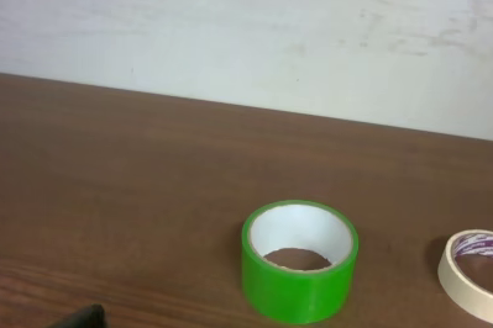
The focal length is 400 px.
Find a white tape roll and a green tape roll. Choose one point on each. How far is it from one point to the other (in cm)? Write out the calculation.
White tape roll: at (480, 242), depth ≈ 37.4 cm
Green tape roll: at (299, 296), depth ≈ 28.2 cm
Offset across the image ≈ 16.9 cm
Depth offset = 37.4 − 28.2 = 9.2 cm
Distance = √(offset across the image² + depth offset²) = √(16.9² + 9.2²) = 19.2 cm
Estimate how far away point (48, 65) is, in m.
0.653
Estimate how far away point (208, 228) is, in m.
0.380
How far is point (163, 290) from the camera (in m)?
0.312
